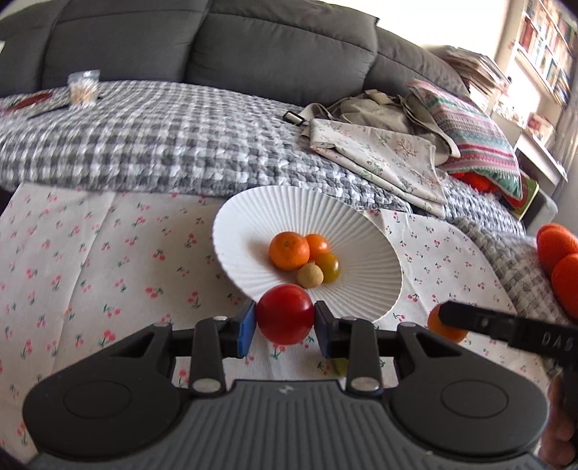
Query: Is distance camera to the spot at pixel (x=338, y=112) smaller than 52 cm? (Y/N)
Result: N
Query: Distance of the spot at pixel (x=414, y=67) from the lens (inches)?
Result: 31 in
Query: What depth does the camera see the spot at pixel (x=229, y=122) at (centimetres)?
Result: 43 cm
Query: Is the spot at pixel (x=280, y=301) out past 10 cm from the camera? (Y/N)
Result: Y
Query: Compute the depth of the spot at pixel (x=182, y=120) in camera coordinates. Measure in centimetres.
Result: 39 cm
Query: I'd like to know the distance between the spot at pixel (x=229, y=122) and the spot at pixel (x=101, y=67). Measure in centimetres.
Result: 60 cm
